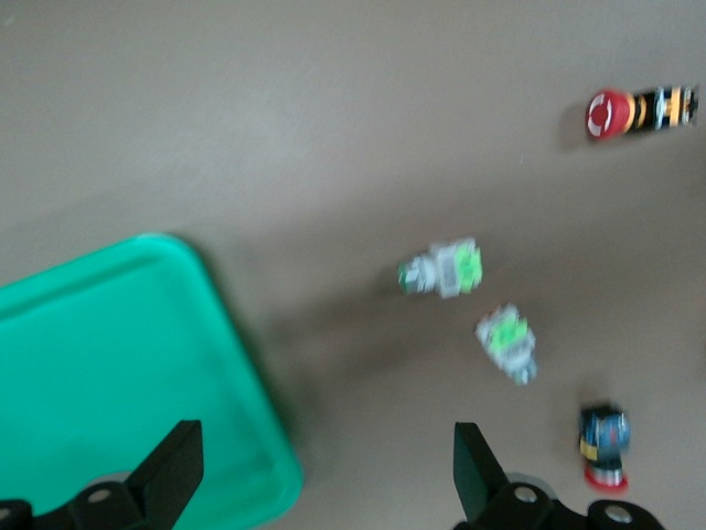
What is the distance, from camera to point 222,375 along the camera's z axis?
14.51 inches

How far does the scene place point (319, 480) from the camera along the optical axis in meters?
0.409

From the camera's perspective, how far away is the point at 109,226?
332 mm

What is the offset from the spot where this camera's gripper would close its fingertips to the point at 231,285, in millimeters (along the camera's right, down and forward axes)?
(-93, -49, 190)

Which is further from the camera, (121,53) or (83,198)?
(83,198)

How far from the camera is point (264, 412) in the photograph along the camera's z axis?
0.349 meters

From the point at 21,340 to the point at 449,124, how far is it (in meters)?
0.388

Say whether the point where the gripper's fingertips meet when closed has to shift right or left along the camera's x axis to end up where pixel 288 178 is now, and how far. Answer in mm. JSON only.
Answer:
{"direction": "left", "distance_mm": 44}

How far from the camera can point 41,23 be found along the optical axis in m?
0.295

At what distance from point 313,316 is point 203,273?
98mm

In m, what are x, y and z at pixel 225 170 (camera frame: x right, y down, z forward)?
(-0.102, -0.077, 0.332)

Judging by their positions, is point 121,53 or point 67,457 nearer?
point 121,53

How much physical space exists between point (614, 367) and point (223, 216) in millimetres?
396

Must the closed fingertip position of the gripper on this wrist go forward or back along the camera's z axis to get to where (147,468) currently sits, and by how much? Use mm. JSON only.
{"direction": "back", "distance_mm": 48}

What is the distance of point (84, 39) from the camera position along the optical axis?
30.0 cm

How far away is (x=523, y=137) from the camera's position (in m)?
0.355

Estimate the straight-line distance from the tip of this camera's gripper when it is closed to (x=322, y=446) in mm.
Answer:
259

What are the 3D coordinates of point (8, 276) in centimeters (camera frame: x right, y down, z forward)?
(-27.2, 0.5, 33.1)

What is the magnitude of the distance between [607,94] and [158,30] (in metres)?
0.347

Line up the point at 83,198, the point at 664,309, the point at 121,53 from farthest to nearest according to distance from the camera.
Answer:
the point at 664,309
the point at 83,198
the point at 121,53

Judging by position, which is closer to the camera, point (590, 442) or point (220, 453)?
point (220, 453)

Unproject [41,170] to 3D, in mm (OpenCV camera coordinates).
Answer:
(-235, -74, 316)

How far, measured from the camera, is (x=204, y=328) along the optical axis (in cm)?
35.7

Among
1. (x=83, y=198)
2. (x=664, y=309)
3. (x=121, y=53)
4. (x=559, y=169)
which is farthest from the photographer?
(x=664, y=309)

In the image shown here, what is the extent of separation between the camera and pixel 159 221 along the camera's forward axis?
0.336 metres

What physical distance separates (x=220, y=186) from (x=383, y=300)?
165mm

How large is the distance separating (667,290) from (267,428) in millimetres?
393
